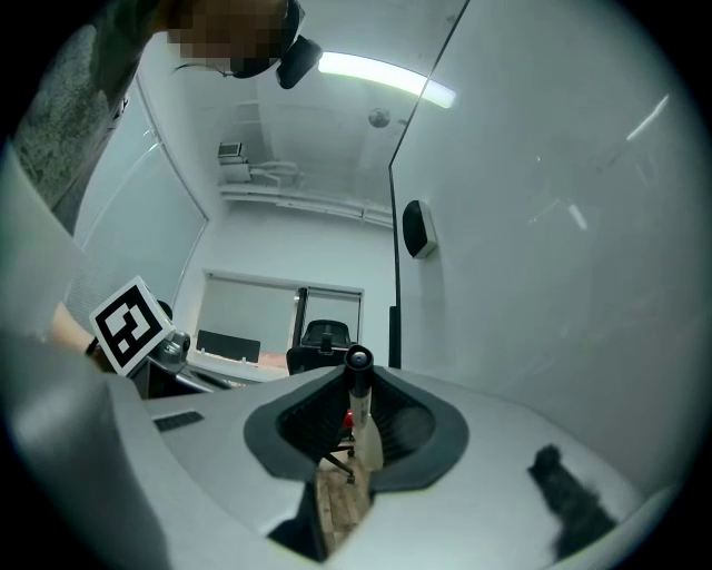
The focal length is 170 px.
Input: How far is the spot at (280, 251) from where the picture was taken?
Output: It's roughly 2102 millimeters from the lens.
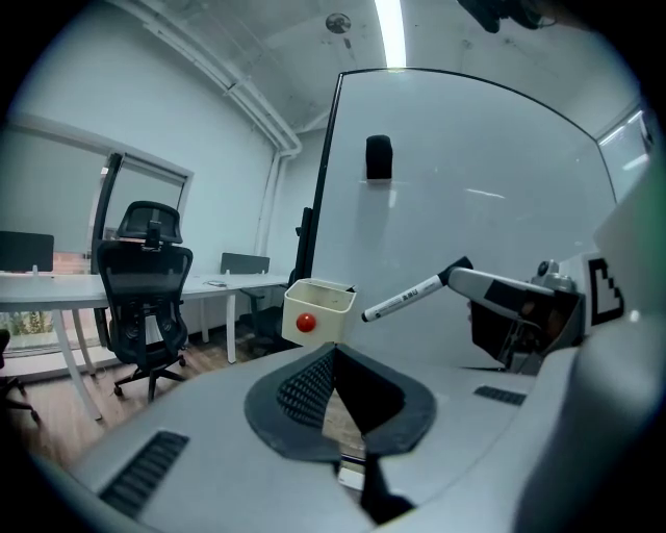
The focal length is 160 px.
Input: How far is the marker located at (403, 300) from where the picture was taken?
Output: It's roughly 155 millimeters from the lens.
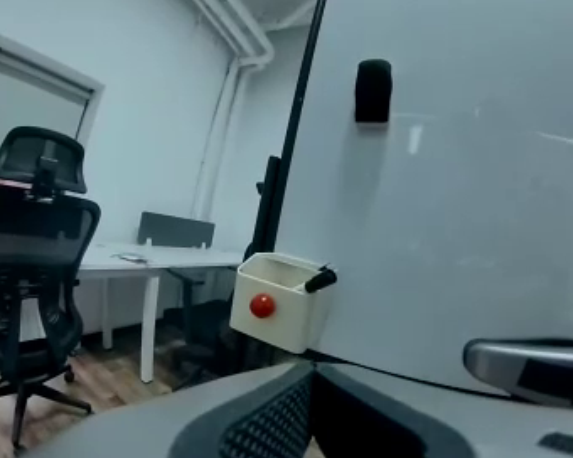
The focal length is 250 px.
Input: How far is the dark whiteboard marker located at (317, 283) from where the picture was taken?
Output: It's roughly 288 millimeters from the lens.
